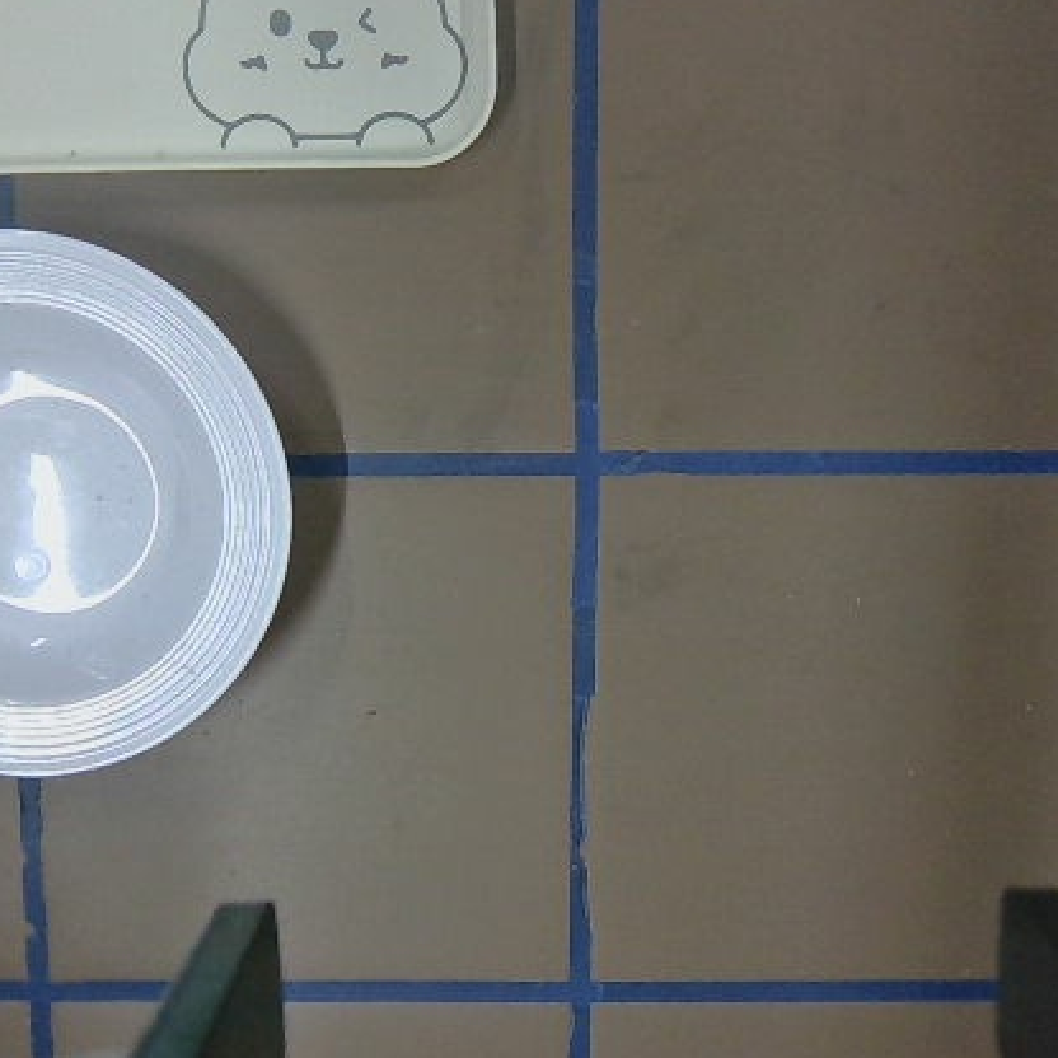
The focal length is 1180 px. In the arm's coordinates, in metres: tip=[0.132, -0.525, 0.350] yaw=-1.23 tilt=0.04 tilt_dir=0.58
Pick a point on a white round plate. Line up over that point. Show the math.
White round plate: pixel (16, 481)
Going straight down, the gripper lands at: (584, 586)
Error right in the image ≈ -0.239 m
Error up in the image ≈ 0.051 m
Image right, in the arm's axes = (cos(yaw), sin(yaw)) = (cos(-1.23), sin(-1.23)) = (0.334, -0.942)
Image up, in the arm's axes = (-sin(yaw), cos(yaw)) = (0.942, 0.334)
Move = error right × image right + error up × image up = -0.239 × (0.334, -0.942) + 0.051 × (0.942, 0.334) = (-0.032, 0.242) m
New position = tip + move = (0.132, -0.525) + (-0.032, 0.242) = (0.100, -0.283) m
Length of the move = √((-0.032)² + 0.242²) = 0.244 m
Lined up to begin with (within 0.02 m)? 0.244 ≥ 0.02, so no
